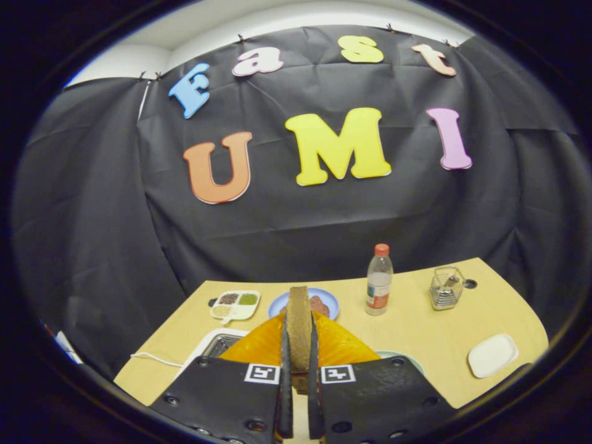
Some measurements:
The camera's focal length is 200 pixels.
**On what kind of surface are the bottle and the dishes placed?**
They are placed on a light wood-coloured table.

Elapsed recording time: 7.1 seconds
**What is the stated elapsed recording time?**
7.1 seconds

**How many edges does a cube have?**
Twelve edges

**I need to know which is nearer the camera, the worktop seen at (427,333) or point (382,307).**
the worktop seen at (427,333)

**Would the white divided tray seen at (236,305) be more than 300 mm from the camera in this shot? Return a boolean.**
true

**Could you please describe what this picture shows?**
A gripper with black and orange jaws is positioned before a table holding a bottle, dishes and a wire container, with colourful letters mounted on a dark curtain behind it.

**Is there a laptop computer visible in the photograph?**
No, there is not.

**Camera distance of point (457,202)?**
about 635 mm

